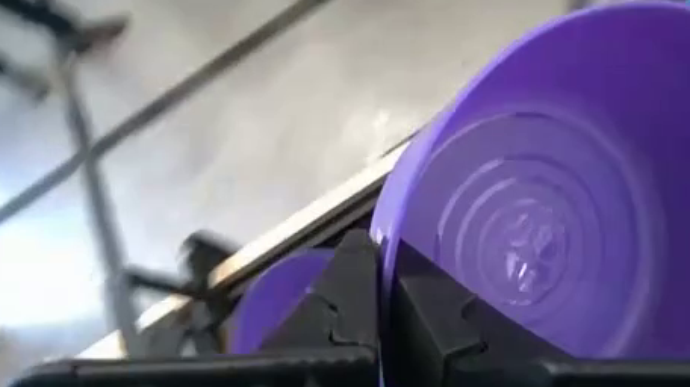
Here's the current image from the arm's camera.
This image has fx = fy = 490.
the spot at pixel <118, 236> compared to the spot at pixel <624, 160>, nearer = spot at pixel <624, 160>
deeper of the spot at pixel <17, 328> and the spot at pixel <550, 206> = spot at pixel <17, 328>
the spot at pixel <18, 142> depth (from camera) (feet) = 6.1
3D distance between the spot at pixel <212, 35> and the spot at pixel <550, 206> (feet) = 5.9
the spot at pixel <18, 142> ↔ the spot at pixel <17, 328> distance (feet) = 2.4
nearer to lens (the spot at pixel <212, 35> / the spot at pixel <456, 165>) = spot at pixel <456, 165>
